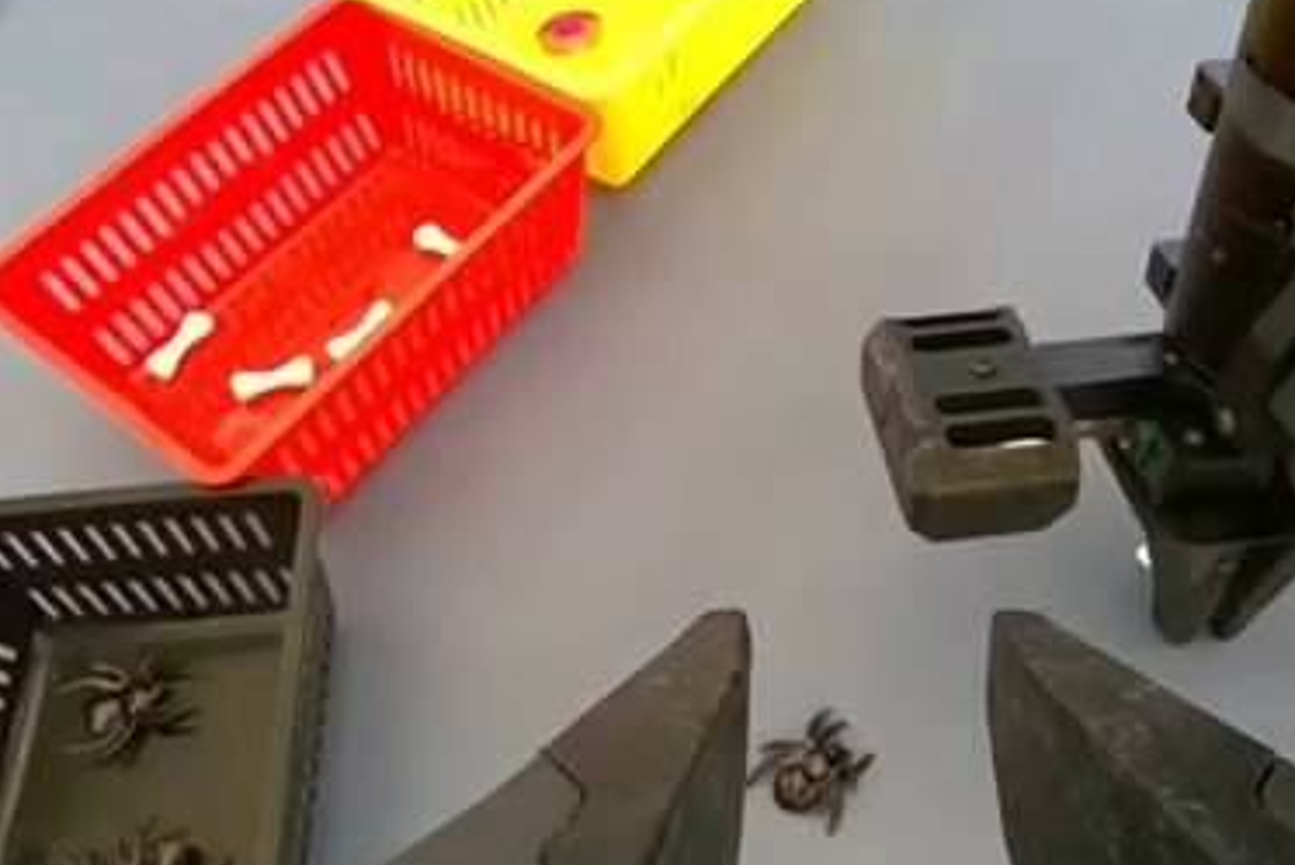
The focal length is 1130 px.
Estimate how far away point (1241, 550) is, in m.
0.27
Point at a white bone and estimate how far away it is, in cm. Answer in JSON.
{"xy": [199, 324], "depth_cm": 36.2}
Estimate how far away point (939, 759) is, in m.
0.29
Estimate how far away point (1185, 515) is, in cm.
23.9
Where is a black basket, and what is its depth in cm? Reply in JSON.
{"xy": [36, 595], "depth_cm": 30.2}
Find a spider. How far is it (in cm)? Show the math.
Position in the image: (814, 769)
Endpoints: (788, 812), (836, 715)
Span in pixels = √((836 - 788)² + (812 - 715)²) = 108 px
Real span ≈ 2.8 cm
Depth = focal length · real span / span in pixels = 1130 · 2.8 / 108 = 29.3 cm
